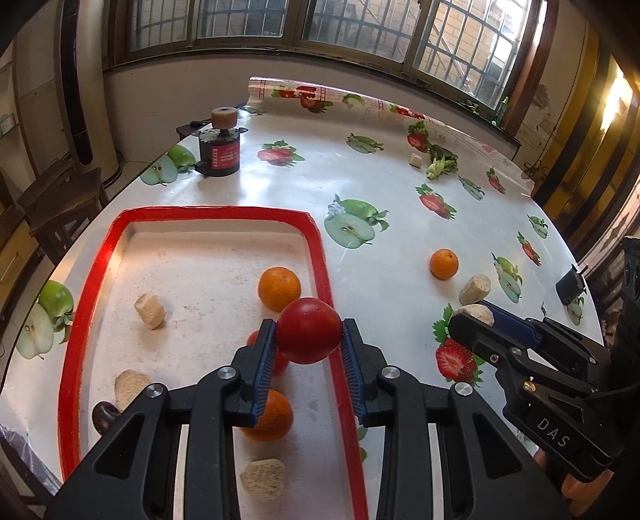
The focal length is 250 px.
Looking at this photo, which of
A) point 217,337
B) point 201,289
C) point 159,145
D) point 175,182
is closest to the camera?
point 217,337

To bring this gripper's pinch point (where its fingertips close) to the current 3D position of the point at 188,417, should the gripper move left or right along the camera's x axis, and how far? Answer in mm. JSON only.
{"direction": "left", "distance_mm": 40}

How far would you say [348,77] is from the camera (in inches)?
38.53

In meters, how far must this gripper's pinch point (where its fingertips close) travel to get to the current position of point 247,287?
0.094

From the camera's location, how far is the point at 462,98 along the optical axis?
0.924m

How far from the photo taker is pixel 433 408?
6.4cm

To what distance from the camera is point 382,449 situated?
0.142 m

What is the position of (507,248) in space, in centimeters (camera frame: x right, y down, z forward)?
(36.2, -2.5, 33.7)

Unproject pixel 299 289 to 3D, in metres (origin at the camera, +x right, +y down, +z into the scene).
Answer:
(-0.007, 0.021, 0.191)

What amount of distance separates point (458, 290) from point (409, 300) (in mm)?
79

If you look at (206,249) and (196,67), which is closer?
(206,249)

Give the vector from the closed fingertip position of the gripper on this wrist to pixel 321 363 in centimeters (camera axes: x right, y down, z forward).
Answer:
(1.1, 4.3, 4.9)

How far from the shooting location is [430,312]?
22.7 centimetres

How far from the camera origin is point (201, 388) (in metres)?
0.070

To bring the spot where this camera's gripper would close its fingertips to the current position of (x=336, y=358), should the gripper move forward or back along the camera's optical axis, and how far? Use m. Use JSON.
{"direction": "forward", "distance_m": 0.034}

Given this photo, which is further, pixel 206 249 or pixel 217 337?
pixel 206 249

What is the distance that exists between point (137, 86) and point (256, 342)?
74.82 inches

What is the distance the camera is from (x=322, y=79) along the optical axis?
3.317 feet

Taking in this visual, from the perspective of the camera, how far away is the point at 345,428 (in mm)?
135

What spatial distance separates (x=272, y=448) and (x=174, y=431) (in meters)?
0.101

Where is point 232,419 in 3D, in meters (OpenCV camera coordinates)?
(-0.025, 0.052, 0.067)

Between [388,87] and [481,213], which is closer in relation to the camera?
[481,213]

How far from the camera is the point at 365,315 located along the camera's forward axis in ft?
0.706

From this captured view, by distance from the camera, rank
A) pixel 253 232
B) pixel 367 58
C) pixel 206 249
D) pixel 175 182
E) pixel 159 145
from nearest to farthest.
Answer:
pixel 206 249 < pixel 253 232 < pixel 175 182 < pixel 367 58 < pixel 159 145

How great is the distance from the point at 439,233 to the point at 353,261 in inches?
6.11

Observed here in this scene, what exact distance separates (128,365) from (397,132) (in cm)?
63.9

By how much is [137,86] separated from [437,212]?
1880 millimetres
